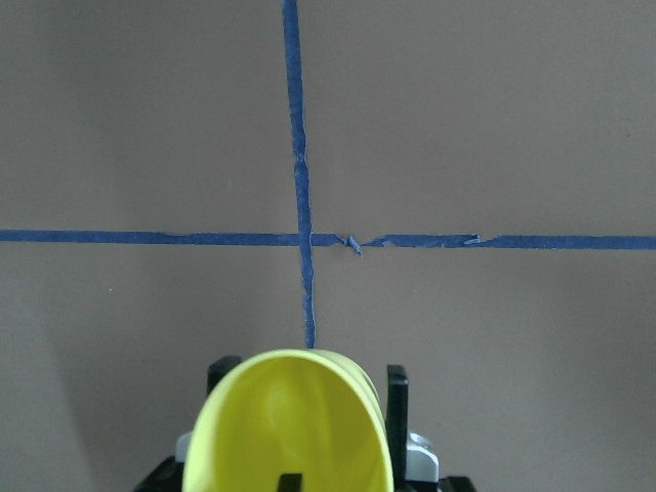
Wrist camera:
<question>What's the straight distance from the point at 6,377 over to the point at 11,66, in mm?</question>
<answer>279 mm</answer>
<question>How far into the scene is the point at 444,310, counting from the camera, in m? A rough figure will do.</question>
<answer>0.36 m</answer>
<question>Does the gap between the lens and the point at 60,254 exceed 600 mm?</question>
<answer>no</answer>
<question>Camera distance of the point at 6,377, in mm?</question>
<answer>436 mm</answer>
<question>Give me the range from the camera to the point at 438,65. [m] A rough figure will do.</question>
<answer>0.30 m</answer>
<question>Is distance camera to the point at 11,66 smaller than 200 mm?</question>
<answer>no</answer>
